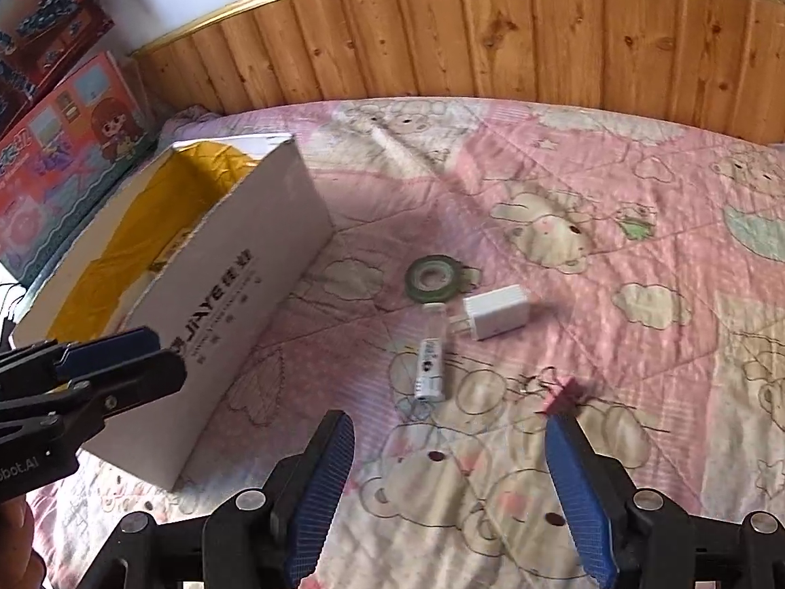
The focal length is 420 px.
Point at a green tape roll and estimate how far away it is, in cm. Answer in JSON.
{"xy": [435, 277], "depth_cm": 35.2}
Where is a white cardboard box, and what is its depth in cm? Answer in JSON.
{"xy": [208, 305], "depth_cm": 28.1}
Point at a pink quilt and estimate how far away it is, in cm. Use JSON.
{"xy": [673, 258], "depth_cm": 33.0}
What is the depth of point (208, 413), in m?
0.301
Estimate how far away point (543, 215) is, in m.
0.380
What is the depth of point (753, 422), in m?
0.232
